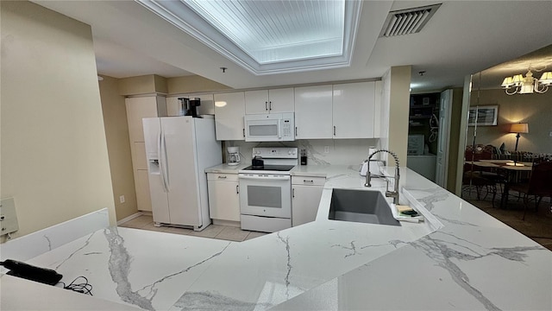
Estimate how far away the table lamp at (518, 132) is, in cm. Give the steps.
Endpoints: (516, 123), (516, 152)
Actual size ≈ 39.9 cm
Size in the image = 152 - 123 = 29 px
Focal length ≈ 210 px
Distance from the camera = focal length * actual size / size in the image = 210 * 39.9 / 29 = 288.9 cm
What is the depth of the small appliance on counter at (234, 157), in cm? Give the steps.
Endpoints: (233, 146), (233, 165)
Actual size ≈ 31.5 cm
Size in the image = 165 - 146 = 19 px
Distance from the camera = focal length * actual size / size in the image = 210 * 31.5 / 19 = 348.2 cm
